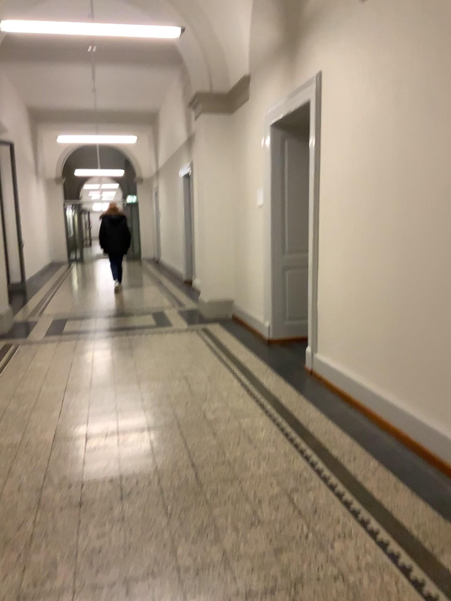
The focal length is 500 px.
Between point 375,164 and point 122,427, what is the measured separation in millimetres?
2396

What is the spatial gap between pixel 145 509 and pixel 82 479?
48 cm

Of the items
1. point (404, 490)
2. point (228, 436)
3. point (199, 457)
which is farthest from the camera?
point (228, 436)

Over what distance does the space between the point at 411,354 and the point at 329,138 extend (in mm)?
1807

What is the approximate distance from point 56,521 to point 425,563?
1.60 meters

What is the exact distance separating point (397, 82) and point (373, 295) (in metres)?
1.32

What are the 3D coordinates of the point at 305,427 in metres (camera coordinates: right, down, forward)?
(0.52, 0.86, 3.21)

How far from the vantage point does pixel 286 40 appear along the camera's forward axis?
4.82m

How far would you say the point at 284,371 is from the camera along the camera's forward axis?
173 inches

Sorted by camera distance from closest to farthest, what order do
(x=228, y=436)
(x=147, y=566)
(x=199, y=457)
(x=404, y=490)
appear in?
(x=147, y=566) → (x=404, y=490) → (x=199, y=457) → (x=228, y=436)

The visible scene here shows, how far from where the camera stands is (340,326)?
3836mm

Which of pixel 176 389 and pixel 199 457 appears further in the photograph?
pixel 176 389

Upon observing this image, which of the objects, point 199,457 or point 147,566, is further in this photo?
point 199,457

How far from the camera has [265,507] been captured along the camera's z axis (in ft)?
7.79

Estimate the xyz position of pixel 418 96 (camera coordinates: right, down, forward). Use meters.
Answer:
(1.08, -1.11, 2.80)

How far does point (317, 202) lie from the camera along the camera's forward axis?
395 centimetres

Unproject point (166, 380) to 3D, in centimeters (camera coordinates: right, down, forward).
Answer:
(-48, 72, 417)

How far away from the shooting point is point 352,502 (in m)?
2.37

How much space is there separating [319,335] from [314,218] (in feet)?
3.15

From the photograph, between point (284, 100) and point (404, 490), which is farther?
point (284, 100)

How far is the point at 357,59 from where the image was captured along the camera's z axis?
3.42 metres

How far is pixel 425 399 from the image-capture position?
9.41 feet

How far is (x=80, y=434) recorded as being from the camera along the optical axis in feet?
10.7
